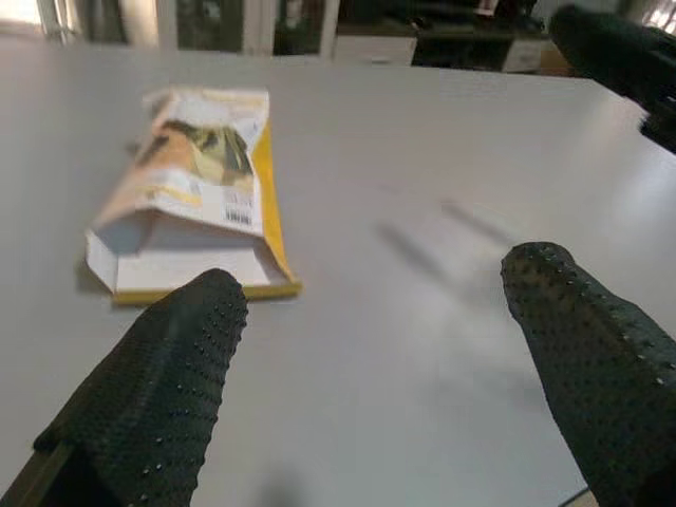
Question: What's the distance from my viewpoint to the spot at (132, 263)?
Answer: Its depth is about 24.3cm.

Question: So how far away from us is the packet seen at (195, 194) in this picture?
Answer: Looks like 24.1cm.

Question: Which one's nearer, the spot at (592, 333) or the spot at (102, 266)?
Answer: The closer one is the spot at (592, 333).

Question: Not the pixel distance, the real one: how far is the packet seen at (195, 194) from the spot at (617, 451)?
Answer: Roughly 22.4cm.

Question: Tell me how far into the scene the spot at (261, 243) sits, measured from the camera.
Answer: The camera is 25.5cm from the spot at (261, 243).

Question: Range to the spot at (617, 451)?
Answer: About 6.4cm from the camera.

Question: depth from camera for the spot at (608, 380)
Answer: 6.6cm from the camera.

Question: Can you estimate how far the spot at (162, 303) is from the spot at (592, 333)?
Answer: Close to 7.6cm.

